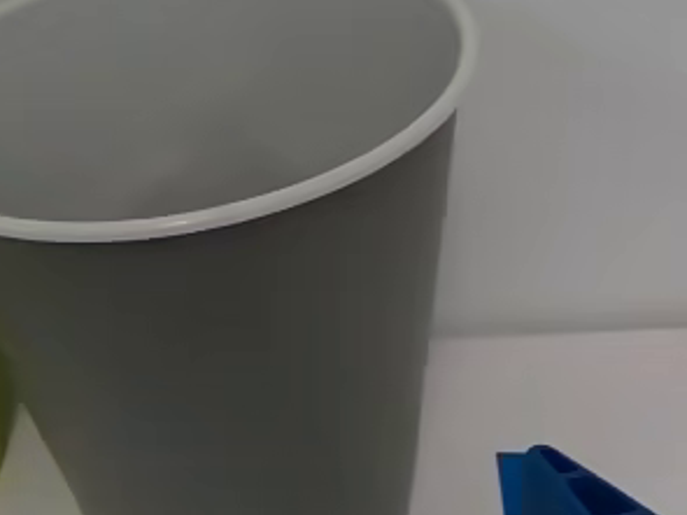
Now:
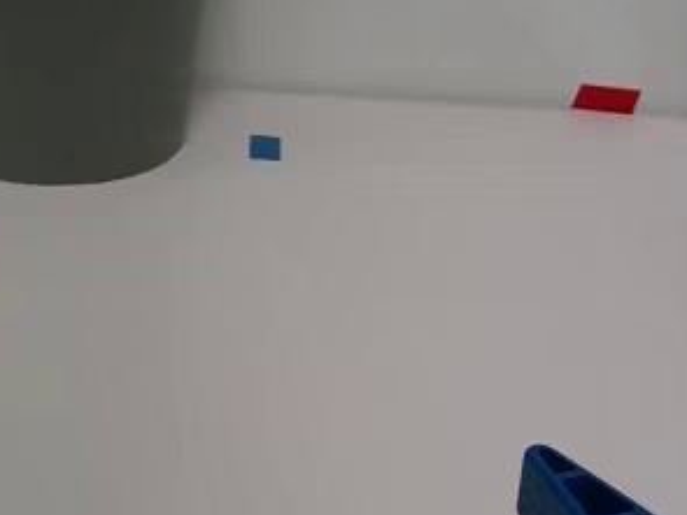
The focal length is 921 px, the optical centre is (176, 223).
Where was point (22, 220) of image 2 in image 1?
out of view
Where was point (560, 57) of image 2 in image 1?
out of view
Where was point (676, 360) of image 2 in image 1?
out of view
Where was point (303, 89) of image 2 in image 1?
[550, 315]
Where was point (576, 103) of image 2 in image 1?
out of view
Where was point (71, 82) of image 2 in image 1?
out of view
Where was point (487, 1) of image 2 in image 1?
out of view
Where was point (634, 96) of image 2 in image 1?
out of view
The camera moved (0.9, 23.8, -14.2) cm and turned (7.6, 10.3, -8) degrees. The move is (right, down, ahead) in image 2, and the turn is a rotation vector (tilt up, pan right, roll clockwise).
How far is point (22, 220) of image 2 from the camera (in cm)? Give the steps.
In image 1: out of view, so can't triangulate
Depth ≈ 46.7 cm
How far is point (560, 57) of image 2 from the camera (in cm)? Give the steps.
In image 1: out of view, so can't triangulate
Depth ≈ 64.8 cm
